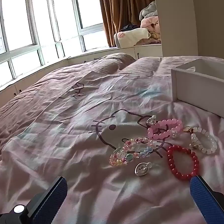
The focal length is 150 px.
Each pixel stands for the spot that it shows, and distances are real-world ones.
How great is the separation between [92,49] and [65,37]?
2.356ft

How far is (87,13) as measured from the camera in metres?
2.38

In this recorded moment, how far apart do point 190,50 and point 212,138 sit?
1.41 metres

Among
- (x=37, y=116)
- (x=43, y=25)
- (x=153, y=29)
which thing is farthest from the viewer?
(x=43, y=25)

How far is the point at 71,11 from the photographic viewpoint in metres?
2.44

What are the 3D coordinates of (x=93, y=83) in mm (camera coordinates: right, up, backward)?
(-70, 112, -585)

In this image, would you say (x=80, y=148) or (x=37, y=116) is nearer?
(x=80, y=148)

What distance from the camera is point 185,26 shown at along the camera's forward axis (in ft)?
4.07

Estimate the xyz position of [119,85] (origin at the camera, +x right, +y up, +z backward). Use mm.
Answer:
(27, 94, -528)

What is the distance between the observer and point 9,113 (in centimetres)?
69.3

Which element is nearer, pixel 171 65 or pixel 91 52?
pixel 171 65

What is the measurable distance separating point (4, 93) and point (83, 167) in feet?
5.18

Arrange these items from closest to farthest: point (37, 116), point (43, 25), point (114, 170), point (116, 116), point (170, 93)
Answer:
1. point (114, 170)
2. point (116, 116)
3. point (37, 116)
4. point (170, 93)
5. point (43, 25)

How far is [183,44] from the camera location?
134.4 cm

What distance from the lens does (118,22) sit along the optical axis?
2089mm

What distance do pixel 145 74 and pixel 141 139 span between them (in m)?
0.43

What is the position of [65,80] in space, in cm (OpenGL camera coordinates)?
(-29.3, 20.6, -92.0)

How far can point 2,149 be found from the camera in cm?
27.3

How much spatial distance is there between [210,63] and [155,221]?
48.4 centimetres

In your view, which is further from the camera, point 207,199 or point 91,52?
point 91,52

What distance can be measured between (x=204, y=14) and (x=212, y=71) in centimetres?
130.0

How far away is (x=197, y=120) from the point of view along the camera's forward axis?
0.32m

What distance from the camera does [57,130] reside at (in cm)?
34.1
